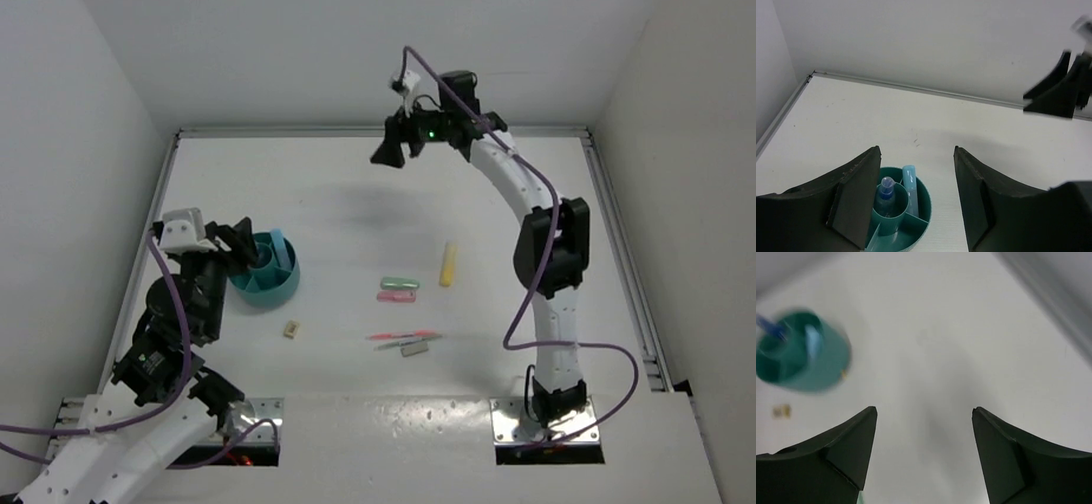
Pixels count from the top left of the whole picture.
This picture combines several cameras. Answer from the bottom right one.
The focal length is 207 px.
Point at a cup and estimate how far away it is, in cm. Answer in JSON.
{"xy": [813, 367], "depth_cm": 34.9}
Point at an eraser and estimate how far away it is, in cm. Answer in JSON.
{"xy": [779, 409], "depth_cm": 43.7}
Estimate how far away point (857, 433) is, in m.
0.106
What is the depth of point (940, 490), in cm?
32.3
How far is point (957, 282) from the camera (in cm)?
43.7
